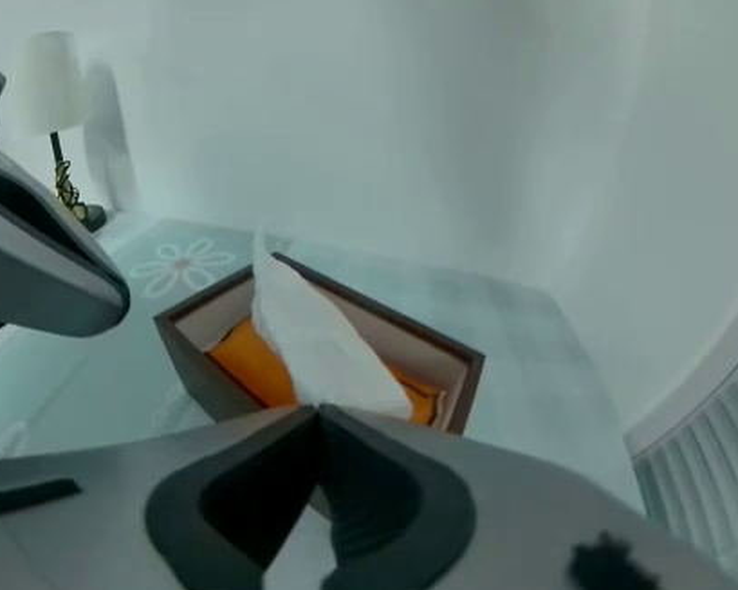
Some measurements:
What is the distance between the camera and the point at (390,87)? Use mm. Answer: Approximately 310 mm.
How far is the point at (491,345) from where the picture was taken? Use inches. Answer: The point at (491,345) sits about 13.8 in away.
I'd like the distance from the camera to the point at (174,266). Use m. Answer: The point at (174,266) sits about 0.339 m away.
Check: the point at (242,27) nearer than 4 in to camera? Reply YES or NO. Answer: NO
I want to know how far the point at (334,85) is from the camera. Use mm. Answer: Its depth is about 309 mm.
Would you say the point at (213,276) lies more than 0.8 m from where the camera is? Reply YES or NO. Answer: NO
